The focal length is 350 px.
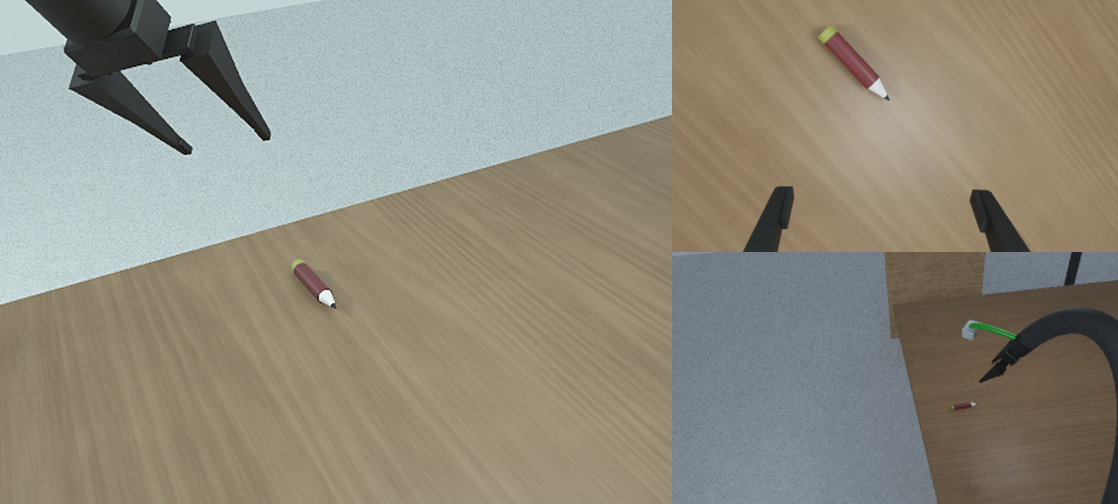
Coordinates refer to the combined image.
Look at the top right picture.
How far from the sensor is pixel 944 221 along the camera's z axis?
1.231 feet

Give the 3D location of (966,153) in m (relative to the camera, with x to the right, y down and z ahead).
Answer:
(0.073, 0.029, 0.381)

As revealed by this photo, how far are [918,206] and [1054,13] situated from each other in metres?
0.260

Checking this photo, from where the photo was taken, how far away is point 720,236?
0.986 ft

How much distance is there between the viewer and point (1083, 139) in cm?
43.1

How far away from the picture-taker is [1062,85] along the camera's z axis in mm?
418

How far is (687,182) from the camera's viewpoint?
0.949 ft

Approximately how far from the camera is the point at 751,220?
0.309 meters

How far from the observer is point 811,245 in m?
0.329

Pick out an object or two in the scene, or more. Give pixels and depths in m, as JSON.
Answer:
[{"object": "marker", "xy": [852, 61], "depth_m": 0.318}]

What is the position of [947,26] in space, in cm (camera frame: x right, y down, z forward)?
(5.2, -10.2, 36.7)

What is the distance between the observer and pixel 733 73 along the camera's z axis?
0.978 ft
